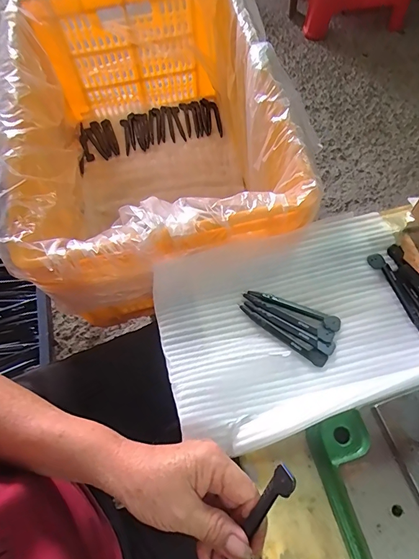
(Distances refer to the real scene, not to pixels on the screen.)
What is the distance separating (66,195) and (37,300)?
0.185 m

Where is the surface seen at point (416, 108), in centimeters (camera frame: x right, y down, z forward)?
(65.5, -54.2, 119.9)

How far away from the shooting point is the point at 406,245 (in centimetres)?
43.6

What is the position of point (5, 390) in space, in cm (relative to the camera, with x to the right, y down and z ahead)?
(-15.9, 8.6, 30.3)

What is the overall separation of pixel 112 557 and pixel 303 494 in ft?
0.592

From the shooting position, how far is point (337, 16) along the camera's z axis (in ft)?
4.521

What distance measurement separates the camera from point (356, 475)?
0.313 metres

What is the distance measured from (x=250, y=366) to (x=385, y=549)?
16.6cm

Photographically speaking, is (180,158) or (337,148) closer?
(180,158)

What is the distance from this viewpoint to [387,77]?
1259 mm

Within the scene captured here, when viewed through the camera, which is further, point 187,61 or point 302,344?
point 187,61

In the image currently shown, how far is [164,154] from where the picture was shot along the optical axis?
751 mm

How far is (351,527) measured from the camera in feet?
1.025

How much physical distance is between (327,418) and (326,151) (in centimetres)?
99.3

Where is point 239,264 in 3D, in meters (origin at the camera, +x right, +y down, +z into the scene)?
(0.033, -0.016, 0.423)

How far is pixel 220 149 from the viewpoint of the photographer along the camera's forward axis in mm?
756

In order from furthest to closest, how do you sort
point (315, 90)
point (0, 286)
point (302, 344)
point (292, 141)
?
1. point (315, 90)
2. point (0, 286)
3. point (292, 141)
4. point (302, 344)

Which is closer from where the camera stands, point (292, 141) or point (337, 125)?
point (292, 141)

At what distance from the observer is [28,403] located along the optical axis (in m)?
0.304

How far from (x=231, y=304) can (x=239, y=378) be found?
0.081 meters

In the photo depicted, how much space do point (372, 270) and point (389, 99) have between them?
1.060m

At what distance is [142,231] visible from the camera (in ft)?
1.316

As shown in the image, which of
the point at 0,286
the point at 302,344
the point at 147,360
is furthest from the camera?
the point at 0,286
